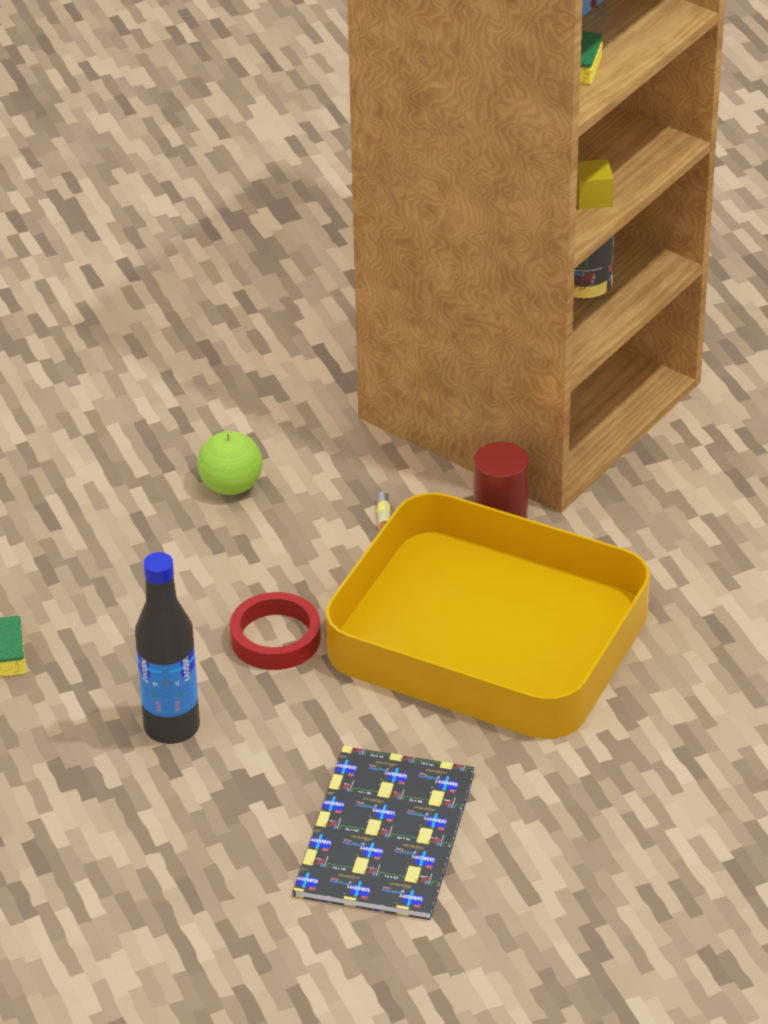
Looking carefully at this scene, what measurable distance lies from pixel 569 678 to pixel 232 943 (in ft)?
1.655

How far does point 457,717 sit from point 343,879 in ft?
0.872

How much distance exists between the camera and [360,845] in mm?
3232

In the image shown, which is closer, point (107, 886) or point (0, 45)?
point (107, 886)

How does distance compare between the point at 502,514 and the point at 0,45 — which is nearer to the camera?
the point at 502,514

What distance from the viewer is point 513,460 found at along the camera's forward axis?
3.558 m

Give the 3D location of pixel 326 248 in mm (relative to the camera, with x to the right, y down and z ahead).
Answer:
(-72, -331, 4010)

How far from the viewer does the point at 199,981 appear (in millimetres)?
3115

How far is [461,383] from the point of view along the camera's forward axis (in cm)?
360.8

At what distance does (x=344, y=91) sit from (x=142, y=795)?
1.307m

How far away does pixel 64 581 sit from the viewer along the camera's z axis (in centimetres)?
355.2

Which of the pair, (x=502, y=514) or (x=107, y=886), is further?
(x=502, y=514)

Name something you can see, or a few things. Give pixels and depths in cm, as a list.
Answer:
- cylinder [502, 478]: 353.9 cm
- block [594, 184]: 345.0 cm

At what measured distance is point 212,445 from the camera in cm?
362.4

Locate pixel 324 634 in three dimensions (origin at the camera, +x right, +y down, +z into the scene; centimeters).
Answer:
(-6.5, 13.3, 348.1)

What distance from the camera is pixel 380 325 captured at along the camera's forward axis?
11.941ft

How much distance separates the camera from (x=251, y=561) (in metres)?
3.572

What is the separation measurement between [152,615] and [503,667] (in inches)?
16.13
